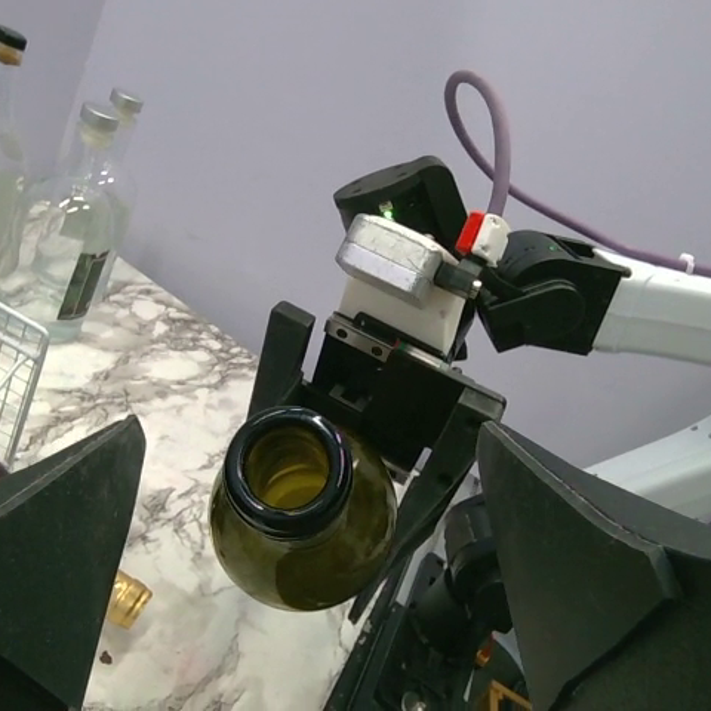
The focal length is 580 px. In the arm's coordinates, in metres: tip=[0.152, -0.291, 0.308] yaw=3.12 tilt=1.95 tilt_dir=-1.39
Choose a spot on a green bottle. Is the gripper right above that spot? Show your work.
Green bottle: pixel (302, 510)
Spot straight below the gripper: (300, 450)
Error right in the image ≈ 0.002 m
Error up in the image ≈ -0.022 m
Image right, in the arm's axes = (cos(yaw), sin(yaw)) = (cos(3.12), sin(3.12)) = (-1.000, 0.022)
Image up, in the arm's axes = (-sin(yaw), cos(yaw)) = (-0.022, -1.000)
Move = error right × image right + error up × image up = 0.002 × (-1.000, 0.022) + (-0.022) × (-0.022, -1.000) = (-0.002, 0.022) m
Target = tip + move = (0.152, -0.291) + (-0.002, 0.022) = (0.150, -0.269) m
Length of the move = √((-0.002)² + 0.022²) = 0.022 m
Lined up (within 0.02 m)? 0.022 ≥ 0.02, so no
